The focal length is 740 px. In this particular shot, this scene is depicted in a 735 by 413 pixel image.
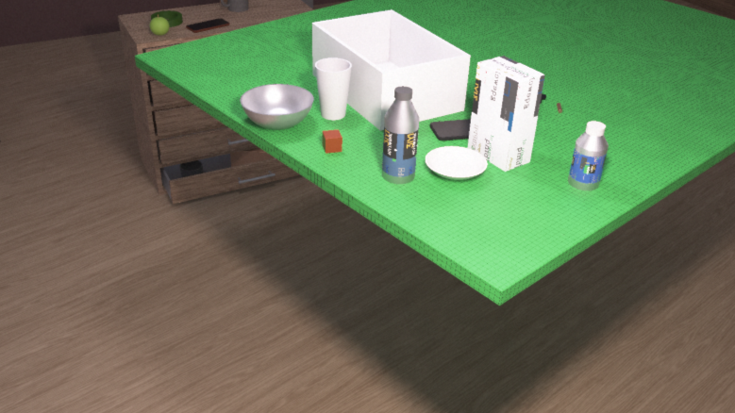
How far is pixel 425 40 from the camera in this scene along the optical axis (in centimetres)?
156.3

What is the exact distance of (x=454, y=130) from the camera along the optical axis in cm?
142.4

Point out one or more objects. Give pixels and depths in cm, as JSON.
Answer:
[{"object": "bottle", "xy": [589, 157], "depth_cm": 123.5}, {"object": "box", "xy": [505, 111], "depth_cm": 126.8}, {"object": "bowl", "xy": [456, 162], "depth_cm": 132.9}]

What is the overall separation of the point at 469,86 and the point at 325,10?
0.584 m

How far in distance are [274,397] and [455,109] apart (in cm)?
91.7

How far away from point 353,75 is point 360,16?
0.220 meters

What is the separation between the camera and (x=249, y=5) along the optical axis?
2751 millimetres

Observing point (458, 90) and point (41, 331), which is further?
point (41, 331)

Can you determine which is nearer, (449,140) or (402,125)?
(402,125)

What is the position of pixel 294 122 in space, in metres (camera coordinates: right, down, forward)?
(-0.138, -0.160, 1.394)

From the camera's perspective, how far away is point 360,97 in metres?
1.470

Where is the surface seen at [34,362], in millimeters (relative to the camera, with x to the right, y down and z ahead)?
(-908, 426, 1999)

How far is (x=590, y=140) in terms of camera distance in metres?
1.228

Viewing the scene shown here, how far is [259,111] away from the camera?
4.795 ft

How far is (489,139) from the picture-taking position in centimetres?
132.3

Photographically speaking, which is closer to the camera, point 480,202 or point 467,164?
point 480,202

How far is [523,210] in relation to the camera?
1211 mm

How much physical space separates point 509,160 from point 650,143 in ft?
1.034
